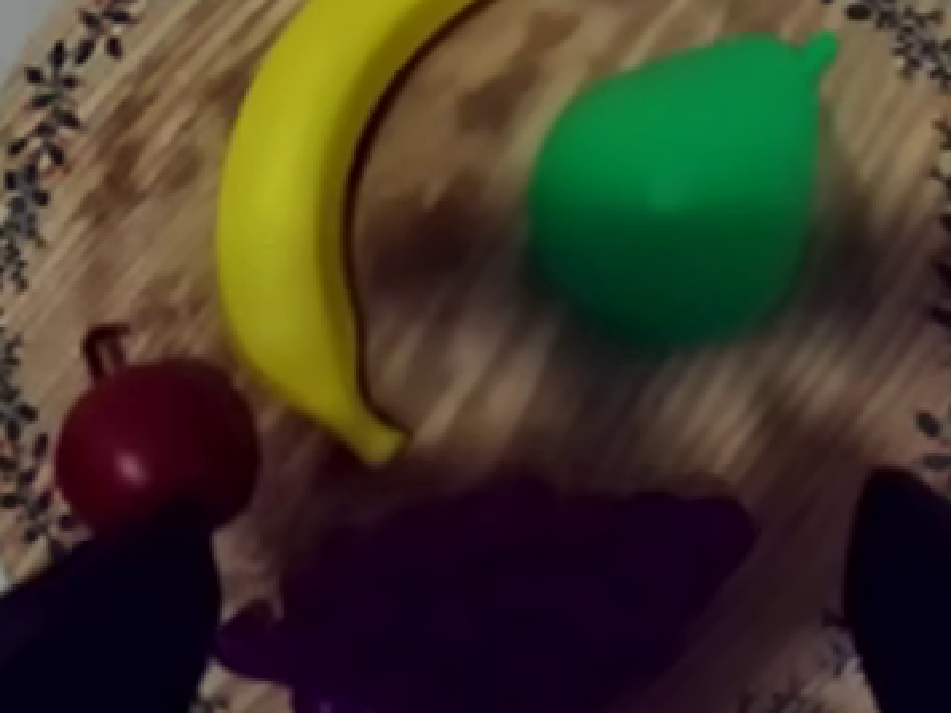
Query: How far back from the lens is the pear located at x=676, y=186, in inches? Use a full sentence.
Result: The estimated depth of the pear located at x=676, y=186 from the camera is 8.8 in.
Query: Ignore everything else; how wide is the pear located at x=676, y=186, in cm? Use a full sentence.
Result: The physical width of the pear located at x=676, y=186 comes out to 6.6 cm.
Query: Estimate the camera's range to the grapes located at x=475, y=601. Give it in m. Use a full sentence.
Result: The grapes located at x=475, y=601 is at a depth of 0.219 m.
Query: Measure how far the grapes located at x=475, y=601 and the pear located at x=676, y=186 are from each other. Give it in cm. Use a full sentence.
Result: Measured point to point, the grapes located at x=475, y=601 and the pear located at x=676, y=186 are 10.0 cm apart.
